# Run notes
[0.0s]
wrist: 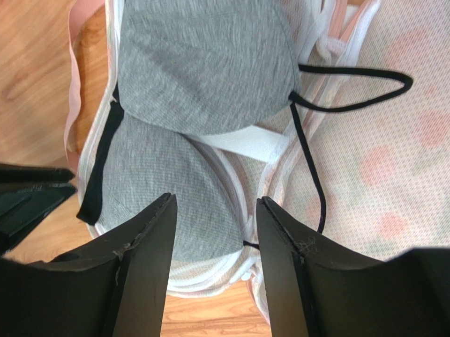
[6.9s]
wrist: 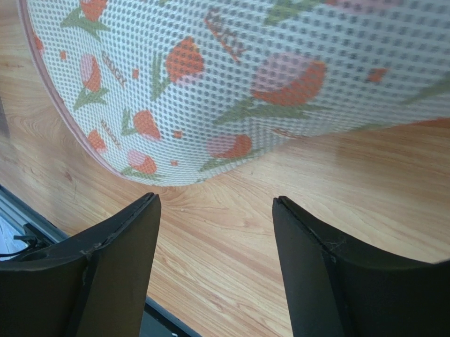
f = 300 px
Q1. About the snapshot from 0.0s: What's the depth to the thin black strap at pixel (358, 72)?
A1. 19.8 cm

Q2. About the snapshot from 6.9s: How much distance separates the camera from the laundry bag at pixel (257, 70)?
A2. 11.5 cm

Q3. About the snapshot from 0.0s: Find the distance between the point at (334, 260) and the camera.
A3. 7.1 cm

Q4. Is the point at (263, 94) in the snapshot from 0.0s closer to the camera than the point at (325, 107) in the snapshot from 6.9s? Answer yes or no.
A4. no

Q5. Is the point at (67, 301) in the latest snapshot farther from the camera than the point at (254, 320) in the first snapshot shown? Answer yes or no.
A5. no

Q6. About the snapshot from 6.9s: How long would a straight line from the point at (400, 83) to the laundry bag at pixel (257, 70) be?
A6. 4.9 cm

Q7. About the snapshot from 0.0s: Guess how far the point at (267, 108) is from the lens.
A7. 19.7 cm

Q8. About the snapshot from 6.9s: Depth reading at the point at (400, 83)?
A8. 10.3 cm

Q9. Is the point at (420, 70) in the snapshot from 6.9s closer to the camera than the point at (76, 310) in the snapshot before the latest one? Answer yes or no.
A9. no

